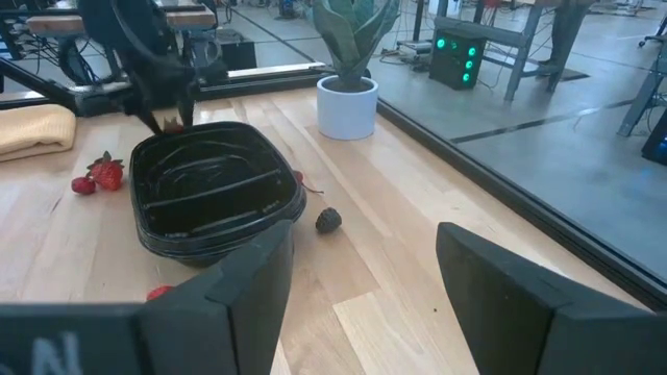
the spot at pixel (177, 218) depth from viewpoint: 13.3 in
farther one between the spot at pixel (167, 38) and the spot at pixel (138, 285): the spot at pixel (167, 38)
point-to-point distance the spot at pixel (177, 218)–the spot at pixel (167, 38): 7.6 in
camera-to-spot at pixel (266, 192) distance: 14.8 in
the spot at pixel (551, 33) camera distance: 126.4 in
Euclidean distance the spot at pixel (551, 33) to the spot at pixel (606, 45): 59.5 in
